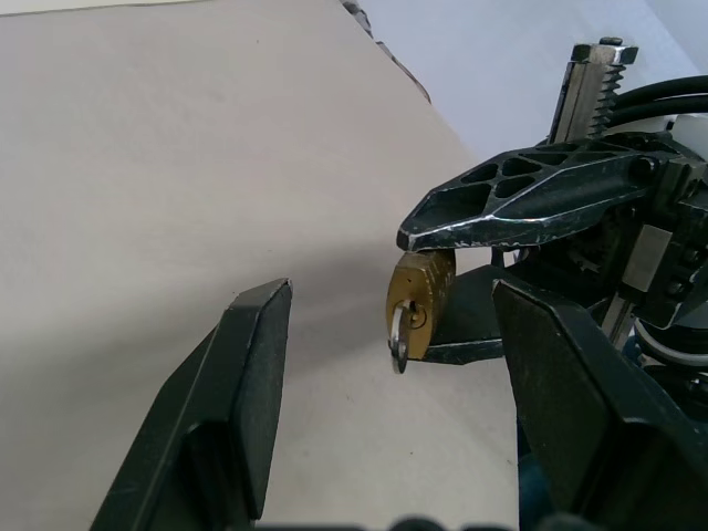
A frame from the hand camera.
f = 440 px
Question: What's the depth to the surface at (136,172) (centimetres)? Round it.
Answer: 20

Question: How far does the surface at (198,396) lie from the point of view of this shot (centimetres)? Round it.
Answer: 6

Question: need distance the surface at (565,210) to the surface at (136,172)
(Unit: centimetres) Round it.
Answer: 18

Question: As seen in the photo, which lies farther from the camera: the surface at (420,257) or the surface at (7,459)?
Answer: surface at (7,459)

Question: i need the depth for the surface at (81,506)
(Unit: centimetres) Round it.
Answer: 12

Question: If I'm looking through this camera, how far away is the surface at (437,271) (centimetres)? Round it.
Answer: 10

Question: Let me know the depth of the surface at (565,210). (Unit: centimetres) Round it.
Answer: 10

